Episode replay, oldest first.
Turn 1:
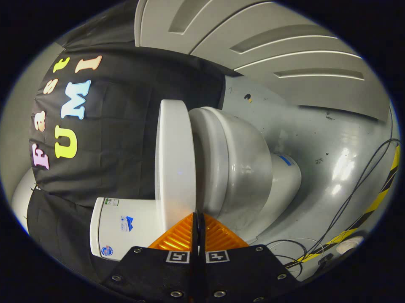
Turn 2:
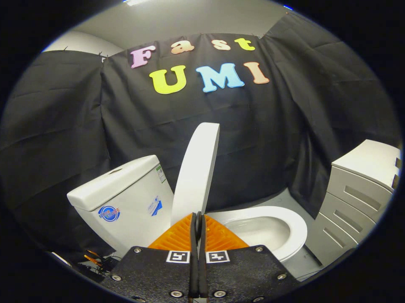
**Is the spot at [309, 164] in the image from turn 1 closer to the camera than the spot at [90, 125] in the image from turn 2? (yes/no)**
Yes.

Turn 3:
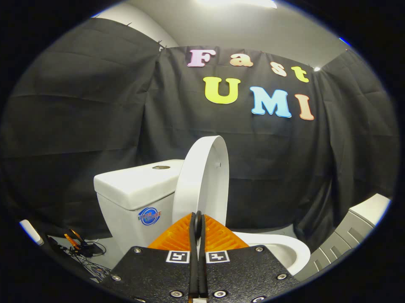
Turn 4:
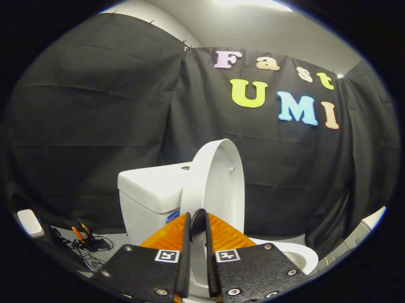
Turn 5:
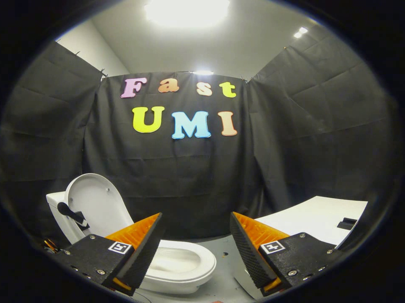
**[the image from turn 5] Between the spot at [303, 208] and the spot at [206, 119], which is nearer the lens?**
The spot at [303, 208].

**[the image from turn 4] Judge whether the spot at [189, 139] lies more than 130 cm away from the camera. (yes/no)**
No.

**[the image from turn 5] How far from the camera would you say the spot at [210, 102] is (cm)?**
135.8 cm.

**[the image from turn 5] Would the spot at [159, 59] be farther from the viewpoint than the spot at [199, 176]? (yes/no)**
Yes.

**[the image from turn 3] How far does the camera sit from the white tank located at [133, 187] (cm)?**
18.8 cm.

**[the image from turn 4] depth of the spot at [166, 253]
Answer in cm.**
6.1 cm.

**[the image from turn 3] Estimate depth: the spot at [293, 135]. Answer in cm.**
94.0 cm.

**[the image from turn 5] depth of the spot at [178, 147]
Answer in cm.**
118.0 cm.

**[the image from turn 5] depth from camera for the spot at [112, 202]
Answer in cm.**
50.4 cm.

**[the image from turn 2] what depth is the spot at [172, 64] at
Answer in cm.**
94.9 cm.

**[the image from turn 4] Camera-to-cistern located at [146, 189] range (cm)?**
18.0 cm.

